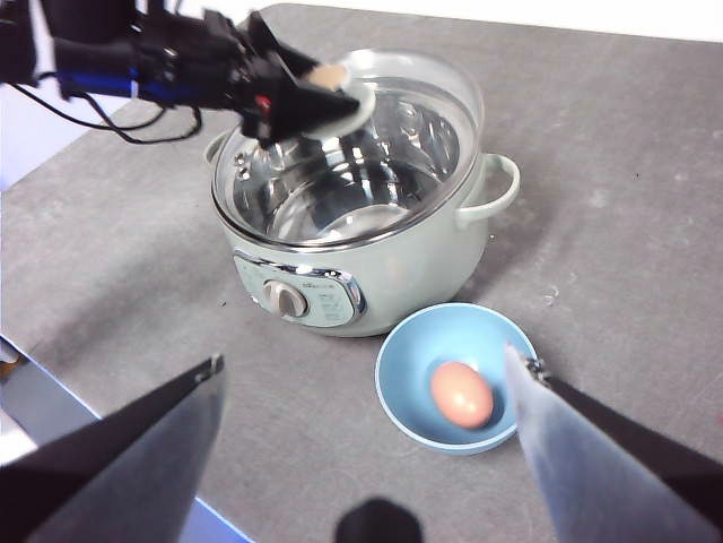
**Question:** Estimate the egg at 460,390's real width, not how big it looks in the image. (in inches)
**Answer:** 2.1

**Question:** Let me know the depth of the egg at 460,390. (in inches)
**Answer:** 15.1

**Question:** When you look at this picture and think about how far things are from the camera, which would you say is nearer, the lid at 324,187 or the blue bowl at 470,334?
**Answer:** blue bowl

